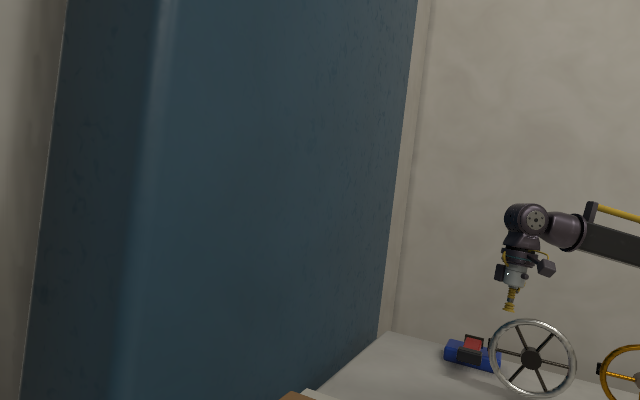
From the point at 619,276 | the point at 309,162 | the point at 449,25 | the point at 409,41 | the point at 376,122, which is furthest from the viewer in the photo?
the point at 449,25

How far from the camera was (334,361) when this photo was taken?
52.54 inches

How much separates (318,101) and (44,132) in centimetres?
58.9

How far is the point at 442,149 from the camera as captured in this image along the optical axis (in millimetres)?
3232

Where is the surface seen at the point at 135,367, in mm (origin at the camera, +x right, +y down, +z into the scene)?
(-271, 246, 599)

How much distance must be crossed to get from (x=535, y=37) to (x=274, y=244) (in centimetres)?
297.1

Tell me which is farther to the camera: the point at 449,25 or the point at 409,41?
the point at 449,25

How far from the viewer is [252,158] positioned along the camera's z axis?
801 millimetres

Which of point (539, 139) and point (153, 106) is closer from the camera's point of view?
point (153, 106)

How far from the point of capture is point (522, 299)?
293.7 centimetres

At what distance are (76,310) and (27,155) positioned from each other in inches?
12.23

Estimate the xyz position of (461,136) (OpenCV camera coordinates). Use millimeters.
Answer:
(1103, -495, 3175)

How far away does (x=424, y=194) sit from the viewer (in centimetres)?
327.3

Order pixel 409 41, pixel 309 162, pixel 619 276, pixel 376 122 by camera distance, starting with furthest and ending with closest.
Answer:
pixel 619 276
pixel 409 41
pixel 376 122
pixel 309 162

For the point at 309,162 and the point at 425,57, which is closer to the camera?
the point at 309,162

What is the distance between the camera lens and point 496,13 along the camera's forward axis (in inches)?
122.56

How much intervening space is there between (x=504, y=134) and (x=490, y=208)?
1.846 ft

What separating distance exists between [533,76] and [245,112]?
2.892 m

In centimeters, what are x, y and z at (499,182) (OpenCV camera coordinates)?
(134.1, -13.1, 304.2)

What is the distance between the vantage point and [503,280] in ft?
2.797

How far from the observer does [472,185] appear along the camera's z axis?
3.122 meters

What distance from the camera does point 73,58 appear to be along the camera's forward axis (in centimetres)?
65.7

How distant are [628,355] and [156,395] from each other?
10.235ft
